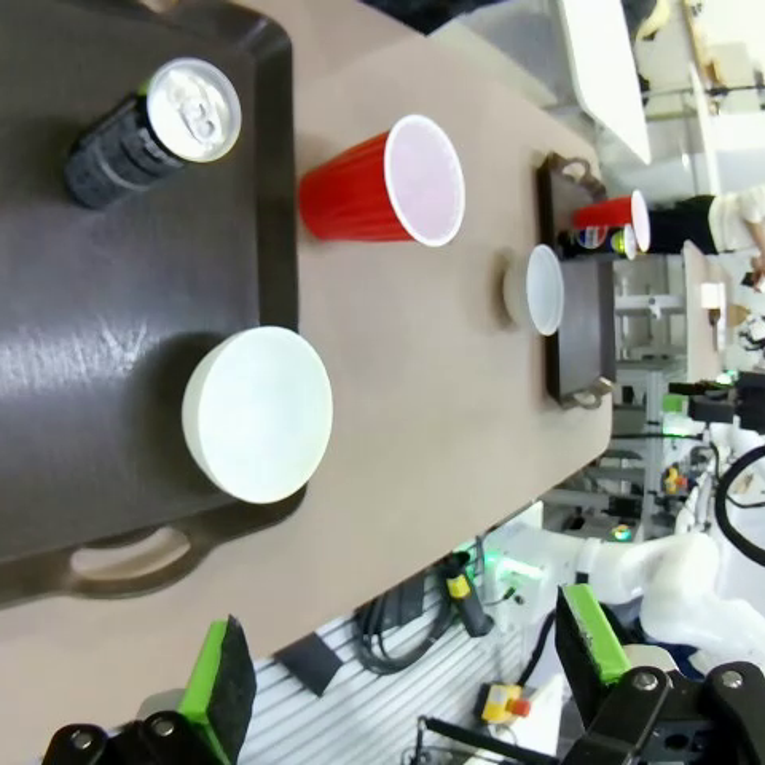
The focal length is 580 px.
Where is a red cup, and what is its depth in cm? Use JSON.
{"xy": [625, 211], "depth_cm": 80.1}
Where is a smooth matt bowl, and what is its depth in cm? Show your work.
Location: (257, 407)
Edge pixels: (257, 329), (257, 502)
Apparent size = 502 − 329 = 173 px
True size ≈ 10.9 cm
Distance from the camera = focal length × true size / apparent size = 580 × 10.9 / 173 = 36.5 cm
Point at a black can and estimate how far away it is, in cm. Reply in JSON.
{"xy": [182, 118], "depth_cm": 23.8}
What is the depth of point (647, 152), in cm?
138.2
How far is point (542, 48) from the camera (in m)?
2.685
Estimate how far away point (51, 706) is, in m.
0.293
